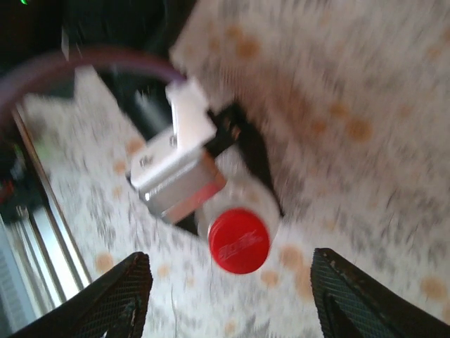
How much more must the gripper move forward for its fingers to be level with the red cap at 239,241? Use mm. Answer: The red cap at 239,241: 30 mm.
